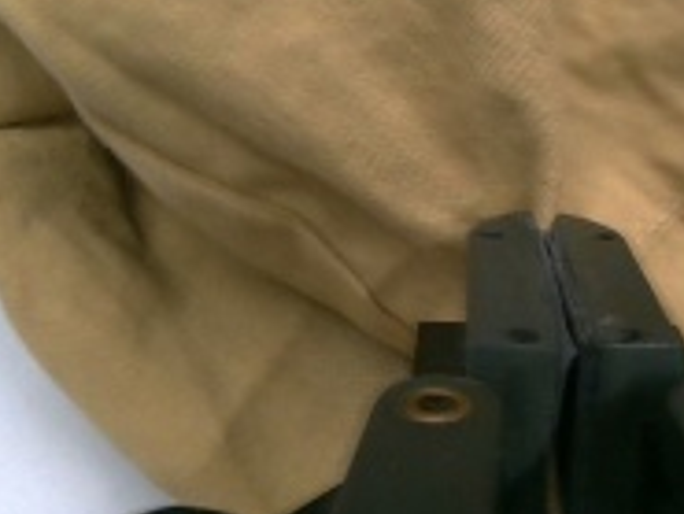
The real-world distance between pixel (323, 386) and pixel (134, 367) is approximately 27 millimeters.
Weighing pixel (512, 356) against pixel (160, 164) for camera distance, the nearer is pixel (512, 356).
From the viewpoint of this photo, pixel (134, 367) is 118 millimeters away.
